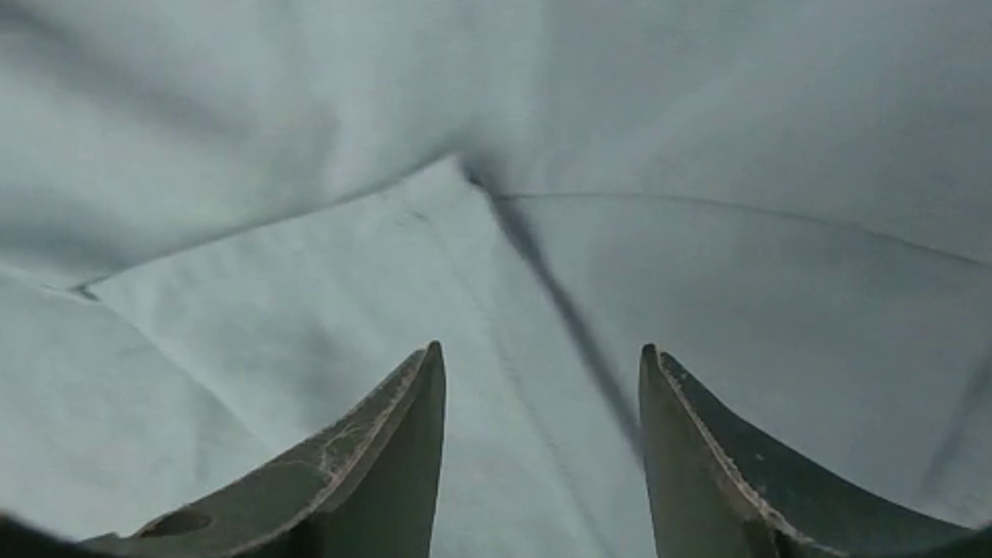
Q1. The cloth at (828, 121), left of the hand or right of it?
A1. Right

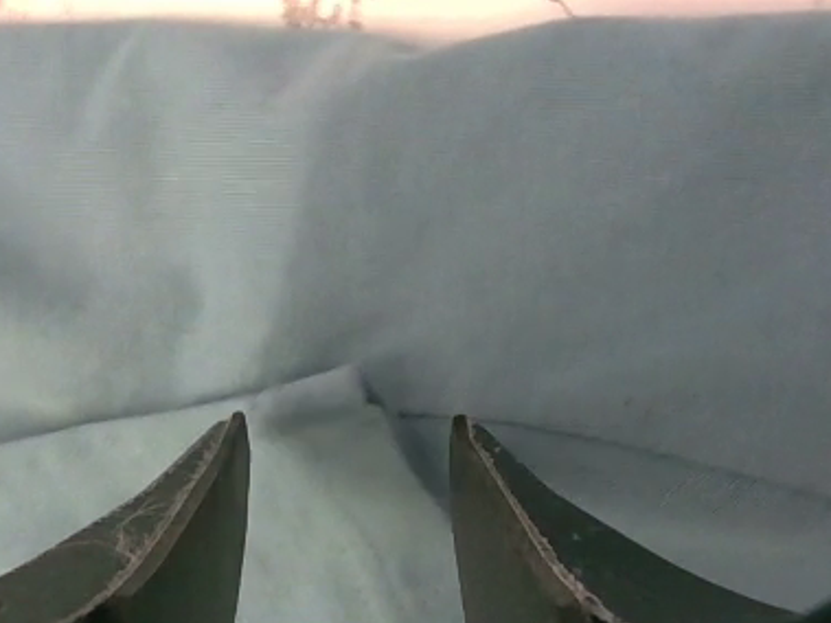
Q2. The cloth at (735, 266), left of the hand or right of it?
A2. Right

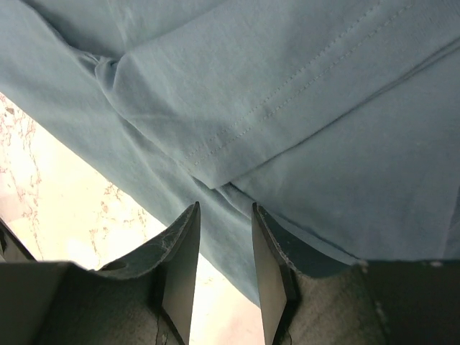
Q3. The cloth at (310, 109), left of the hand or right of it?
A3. Right

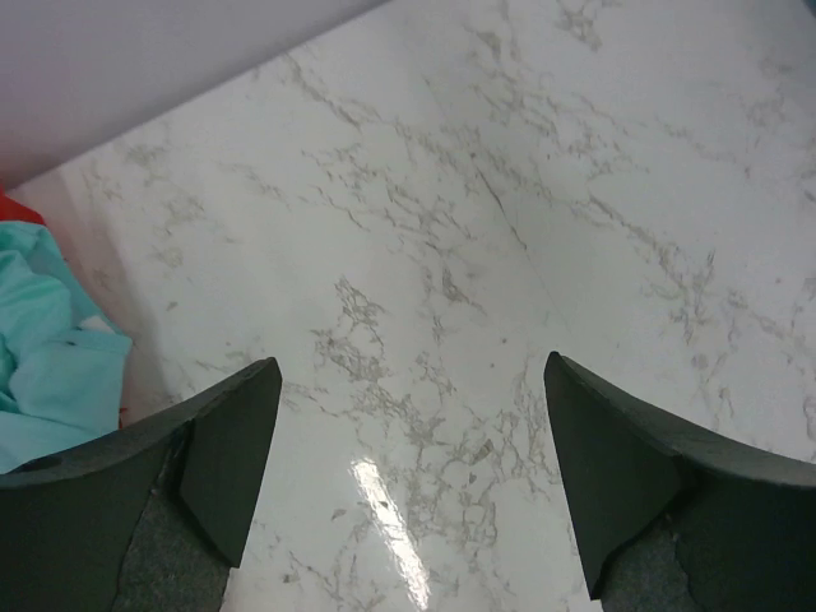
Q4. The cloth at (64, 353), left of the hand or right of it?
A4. Left

